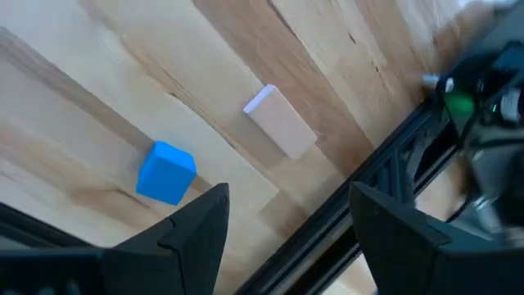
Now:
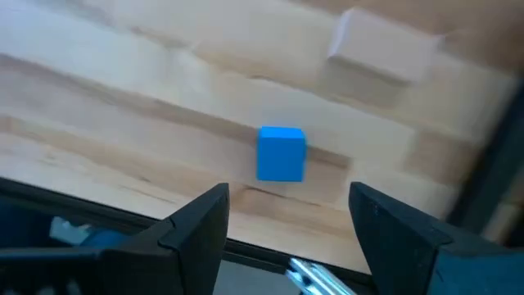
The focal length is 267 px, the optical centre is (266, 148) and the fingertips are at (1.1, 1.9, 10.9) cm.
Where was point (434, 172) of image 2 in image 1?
[276, 224]
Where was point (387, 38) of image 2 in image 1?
[288, 120]
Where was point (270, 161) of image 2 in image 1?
[156, 178]
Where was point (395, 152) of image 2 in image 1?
[257, 201]
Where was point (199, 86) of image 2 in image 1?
[113, 77]
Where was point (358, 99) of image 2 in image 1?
[249, 152]
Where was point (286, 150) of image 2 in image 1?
[176, 175]
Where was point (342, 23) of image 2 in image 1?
[264, 91]
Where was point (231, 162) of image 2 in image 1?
[112, 161]
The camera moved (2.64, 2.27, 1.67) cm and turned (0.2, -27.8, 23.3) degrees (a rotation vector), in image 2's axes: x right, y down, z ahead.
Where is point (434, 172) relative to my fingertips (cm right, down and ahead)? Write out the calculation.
Same point in image 1: (276, 224)
Lens distortion: small
Without the rotation = (276, 224) rotated by (-0.2, 27.8, -23.3) degrees = (454, 197)
Parallax in y = 197 - 172 = 25 px
Pixels from centre = 197 - 148 = 49 px
Depth = (focal length * move down - pixels from centre * move ahead) / parallax = (267 * 2.27 - 49 * 1.67) / 25 = (606.09 - 81.83) / 25 = 524.26 / 25 = 21.0 cm
Right of the camera = (x - centre x) * depth / focal length = (434 - 266) * 21.0 / 267 = 13.2 cm
Down from the camera = (y - centre y) * depth / focal length = (172 - 148) * 21.0 / 267 = 1.9 cm
Offset = (right, down, depth) - fingertips = (13.2, 1.9, 21.0) - (1.1, 1.9, 10.9) = (12.1, 0.0, 10.1) cm
Would the fingertips close on that exact spot? no
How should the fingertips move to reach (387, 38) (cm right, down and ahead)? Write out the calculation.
Same point in image 1: (288, 120)
Lens distortion: small
Without the rotation = (288, 120) rotated by (-0.2, 27.8, -23.3) degrees = (415, 80)
Parallax in y = 80 - 38 = 42 px
Pixels from centre = 80 - 148 = -68 px
Depth = (focal length * move down - pixels from centre * move ahead) / parallax = (267 * 2.27 - (-68) * 1.67) / 42 = (606.09 - (-113.56)) / 42 = 719.65 / 42 = 17.1 cm
Right of the camera = (x - centre x) * depth / focal length = (387 - 266) * 17.1 / 267 = 7.7 cm
Down from the camera = (y - centre y) * depth / focal length = (38 - 148) * 17.1 / 267 = -7.0 cm
Offset = (right, down, depth) - fingertips = (7.7, -7.0, 17.1) - (1.1, 1.9, 10.9) = (6.6, -8.9, 6.2) cm
Would the fingertips close on that exact spot? no
